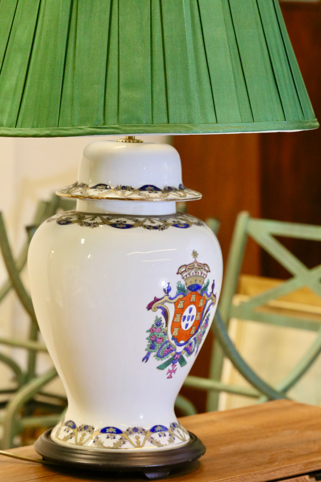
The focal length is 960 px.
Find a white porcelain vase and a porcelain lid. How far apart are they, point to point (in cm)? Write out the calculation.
White porcelain vase: at (124, 297), depth ≈ 112.9 cm
Porcelain lid: at (129, 174), depth ≈ 118.2 cm
Difference across the image ≈ 14.8 cm
Depth difference = 118.2 − 112.9 = 5.3 cm
Distance = √(difference across the image² + depth difference²) = √(14.8² + 5.3²) = 15.7 cm
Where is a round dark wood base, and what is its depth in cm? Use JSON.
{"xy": [120, 459], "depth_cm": 116.3}
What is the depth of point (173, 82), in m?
1.031
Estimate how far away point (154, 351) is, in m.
1.163
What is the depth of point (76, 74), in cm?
104.0
